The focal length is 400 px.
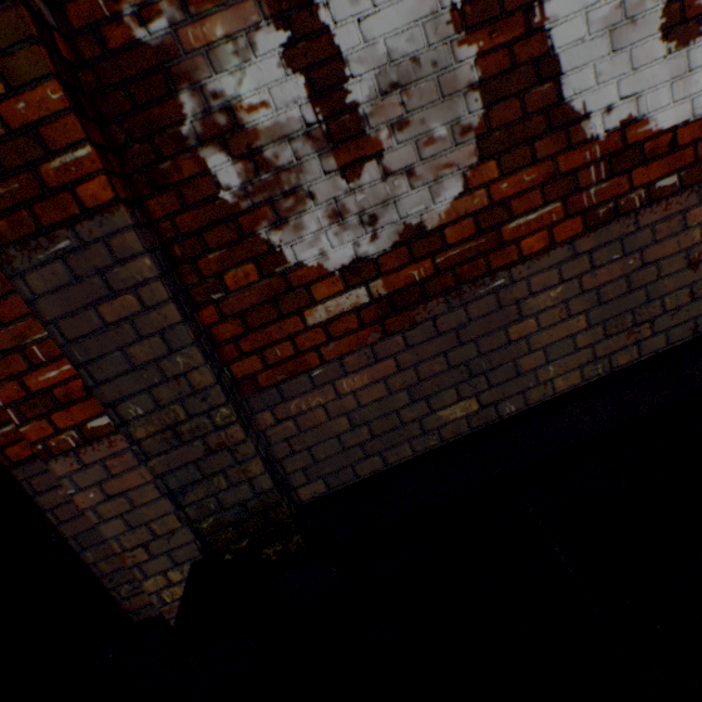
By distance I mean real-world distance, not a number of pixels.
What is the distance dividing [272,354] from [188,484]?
66 centimetres

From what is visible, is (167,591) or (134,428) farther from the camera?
(167,591)

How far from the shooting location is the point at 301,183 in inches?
62.6

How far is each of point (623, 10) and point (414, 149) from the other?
963 mm

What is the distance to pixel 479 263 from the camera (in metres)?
1.80

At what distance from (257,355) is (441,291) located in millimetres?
878

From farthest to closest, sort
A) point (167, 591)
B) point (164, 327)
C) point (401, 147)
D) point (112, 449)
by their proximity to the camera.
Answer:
point (167, 591)
point (112, 449)
point (401, 147)
point (164, 327)

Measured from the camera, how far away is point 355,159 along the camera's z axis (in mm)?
1592

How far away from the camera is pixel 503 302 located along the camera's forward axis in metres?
1.88

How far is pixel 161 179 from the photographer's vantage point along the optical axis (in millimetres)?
1512

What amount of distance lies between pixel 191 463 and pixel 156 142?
1.28 metres

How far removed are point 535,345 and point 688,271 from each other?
0.82m

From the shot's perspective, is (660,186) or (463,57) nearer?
(463,57)

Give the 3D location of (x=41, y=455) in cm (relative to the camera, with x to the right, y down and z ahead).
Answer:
(-131, 44, 168)

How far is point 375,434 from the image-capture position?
2.00 m

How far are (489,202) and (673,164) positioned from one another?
0.86 metres

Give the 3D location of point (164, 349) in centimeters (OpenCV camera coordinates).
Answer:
(-71, -1, 152)

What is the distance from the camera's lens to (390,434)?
201cm

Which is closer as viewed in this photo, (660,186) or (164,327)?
(164,327)

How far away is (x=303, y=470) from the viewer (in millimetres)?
2003

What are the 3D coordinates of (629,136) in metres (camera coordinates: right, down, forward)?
(1.19, -0.92, 1.73)

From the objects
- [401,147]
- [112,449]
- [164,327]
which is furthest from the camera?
[112,449]

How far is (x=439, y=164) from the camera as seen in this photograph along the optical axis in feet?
5.40
